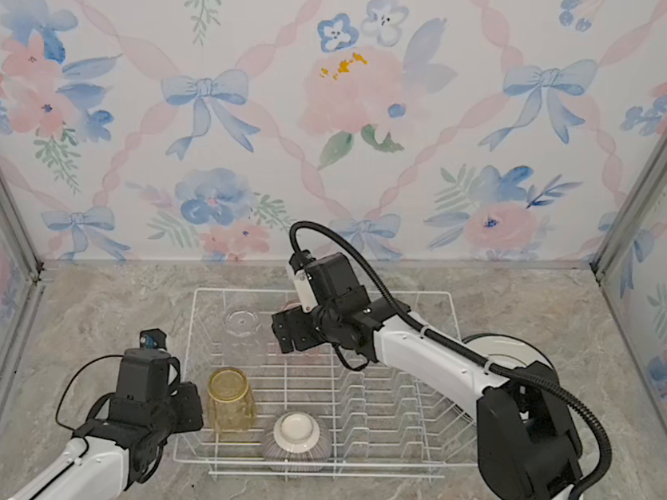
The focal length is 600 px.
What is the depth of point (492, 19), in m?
0.89
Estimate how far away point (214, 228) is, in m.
1.20
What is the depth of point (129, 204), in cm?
114.9
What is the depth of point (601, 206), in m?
1.16
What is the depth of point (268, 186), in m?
1.13
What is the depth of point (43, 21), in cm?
89.1
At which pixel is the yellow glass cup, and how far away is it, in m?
(232, 409), 0.922 m
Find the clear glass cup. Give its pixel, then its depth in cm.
(240, 316), 100.6 cm
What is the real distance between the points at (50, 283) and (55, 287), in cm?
1.4
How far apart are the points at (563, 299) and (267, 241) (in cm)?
60.1
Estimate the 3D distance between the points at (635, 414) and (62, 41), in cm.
111.5
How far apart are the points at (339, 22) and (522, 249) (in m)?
0.62
